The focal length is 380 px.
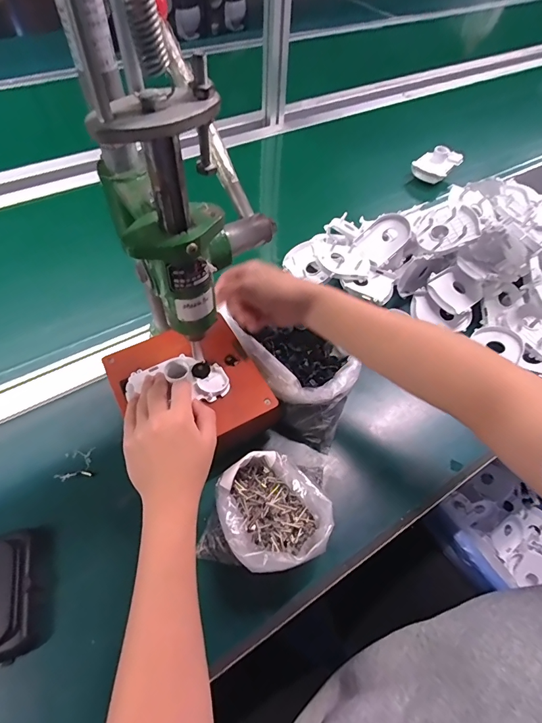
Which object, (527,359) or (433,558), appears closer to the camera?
(527,359)

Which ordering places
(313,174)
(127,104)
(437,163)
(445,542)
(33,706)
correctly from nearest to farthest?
(127,104), (33,706), (445,542), (437,163), (313,174)

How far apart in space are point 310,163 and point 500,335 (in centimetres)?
100.4

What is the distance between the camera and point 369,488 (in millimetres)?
448

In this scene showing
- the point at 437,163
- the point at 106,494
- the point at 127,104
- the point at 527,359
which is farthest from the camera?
the point at 437,163

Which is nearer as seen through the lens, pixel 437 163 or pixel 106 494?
pixel 106 494

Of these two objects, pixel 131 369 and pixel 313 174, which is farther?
pixel 313 174

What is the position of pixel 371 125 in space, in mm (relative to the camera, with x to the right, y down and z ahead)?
(298, -700, 1138)

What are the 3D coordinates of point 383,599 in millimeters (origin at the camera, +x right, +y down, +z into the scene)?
(173, 366, 591)

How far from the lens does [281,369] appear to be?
0.453m

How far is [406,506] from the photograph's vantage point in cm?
43.1

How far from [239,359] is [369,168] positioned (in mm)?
1095

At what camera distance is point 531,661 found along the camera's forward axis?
0.234m

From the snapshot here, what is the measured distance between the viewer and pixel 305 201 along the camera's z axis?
1.397 metres

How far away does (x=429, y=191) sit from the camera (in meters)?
0.818

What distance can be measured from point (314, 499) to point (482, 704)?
18.1 cm

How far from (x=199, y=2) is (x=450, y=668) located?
150.7cm

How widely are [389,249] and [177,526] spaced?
0.494 meters

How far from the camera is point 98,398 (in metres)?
0.494

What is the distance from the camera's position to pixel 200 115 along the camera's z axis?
0.211 m

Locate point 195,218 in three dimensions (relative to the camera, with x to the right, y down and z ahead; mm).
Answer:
(-54, -102, 275)

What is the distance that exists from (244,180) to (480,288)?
0.659 metres

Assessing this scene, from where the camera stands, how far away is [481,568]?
535mm
